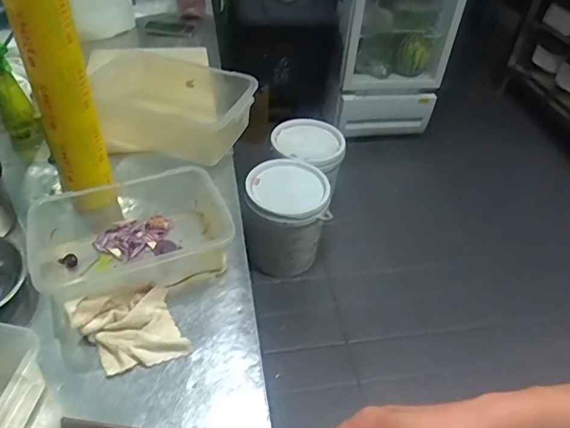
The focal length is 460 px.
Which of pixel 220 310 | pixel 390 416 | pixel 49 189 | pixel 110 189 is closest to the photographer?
pixel 390 416

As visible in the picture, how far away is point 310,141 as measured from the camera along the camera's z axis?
175.7cm

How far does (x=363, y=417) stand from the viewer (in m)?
0.37

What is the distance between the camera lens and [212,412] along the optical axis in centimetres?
64.3

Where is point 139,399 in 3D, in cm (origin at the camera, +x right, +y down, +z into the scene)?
(-20.3, 25.9, 64.4)

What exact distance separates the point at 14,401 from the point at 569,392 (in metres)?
0.58

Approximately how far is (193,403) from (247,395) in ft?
0.25

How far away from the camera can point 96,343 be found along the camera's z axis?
0.69 metres

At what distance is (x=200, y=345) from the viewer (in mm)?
710

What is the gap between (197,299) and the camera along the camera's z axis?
780 mm

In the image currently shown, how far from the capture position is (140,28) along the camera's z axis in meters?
1.49

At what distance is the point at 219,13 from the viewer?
2.17 m

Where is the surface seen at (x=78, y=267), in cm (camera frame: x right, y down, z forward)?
(-36.2, 9.3, 80.7)

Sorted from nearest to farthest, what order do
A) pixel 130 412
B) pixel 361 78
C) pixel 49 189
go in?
pixel 130 412
pixel 49 189
pixel 361 78

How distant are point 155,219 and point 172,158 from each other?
7.43 inches

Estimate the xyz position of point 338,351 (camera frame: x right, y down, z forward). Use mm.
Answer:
(182, 467, 1571)

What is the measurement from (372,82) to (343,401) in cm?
138.8

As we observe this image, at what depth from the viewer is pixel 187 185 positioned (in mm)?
873

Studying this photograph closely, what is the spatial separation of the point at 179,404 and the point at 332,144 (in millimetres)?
1279

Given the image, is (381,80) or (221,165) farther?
(381,80)

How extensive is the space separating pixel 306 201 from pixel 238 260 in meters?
0.77

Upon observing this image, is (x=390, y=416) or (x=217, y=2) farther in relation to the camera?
(x=217, y=2)

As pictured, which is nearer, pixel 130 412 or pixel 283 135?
pixel 130 412
